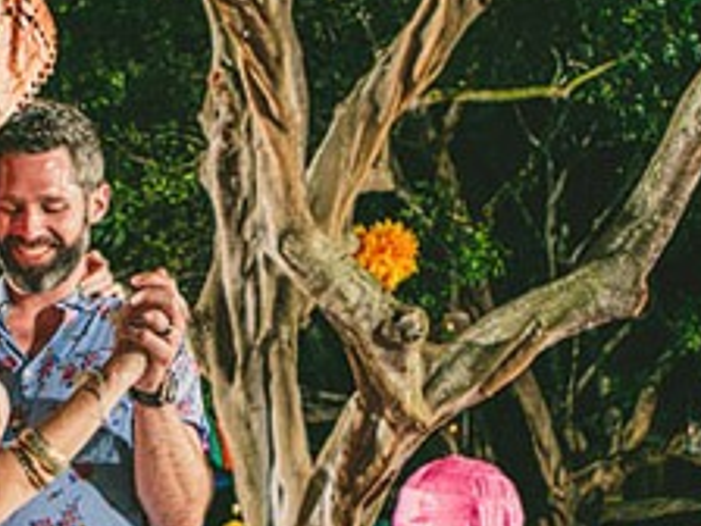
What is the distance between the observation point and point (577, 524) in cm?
2368

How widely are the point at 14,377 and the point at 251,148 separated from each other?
592 centimetres

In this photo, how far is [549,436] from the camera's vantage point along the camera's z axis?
23675 millimetres

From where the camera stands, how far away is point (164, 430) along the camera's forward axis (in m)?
4.11

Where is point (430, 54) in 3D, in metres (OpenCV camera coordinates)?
(0.33, -0.85, 9.62)

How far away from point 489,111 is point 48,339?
18.6 m

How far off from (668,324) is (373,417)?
46.1 ft

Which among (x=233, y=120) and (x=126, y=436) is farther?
(x=233, y=120)

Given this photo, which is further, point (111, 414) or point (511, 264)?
point (511, 264)

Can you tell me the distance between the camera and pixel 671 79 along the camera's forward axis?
1450 centimetres

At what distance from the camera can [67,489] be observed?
430 cm

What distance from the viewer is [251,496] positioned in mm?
10389

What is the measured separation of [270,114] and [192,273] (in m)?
6.28

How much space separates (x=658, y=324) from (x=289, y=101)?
16.3 meters

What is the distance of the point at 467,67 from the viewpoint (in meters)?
16.2

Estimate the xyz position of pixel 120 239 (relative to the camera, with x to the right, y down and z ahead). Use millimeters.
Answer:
(-1506, -154, 15416)

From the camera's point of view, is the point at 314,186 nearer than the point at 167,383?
No

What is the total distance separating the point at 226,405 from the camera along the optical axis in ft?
34.5

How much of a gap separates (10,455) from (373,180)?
7.81 metres

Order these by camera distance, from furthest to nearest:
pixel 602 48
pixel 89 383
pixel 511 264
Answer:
pixel 511 264 → pixel 602 48 → pixel 89 383

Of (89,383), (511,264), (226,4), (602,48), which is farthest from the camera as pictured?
(511,264)

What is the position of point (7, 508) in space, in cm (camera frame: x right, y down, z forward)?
(-55, 40, 382)

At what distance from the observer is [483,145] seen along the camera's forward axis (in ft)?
77.6
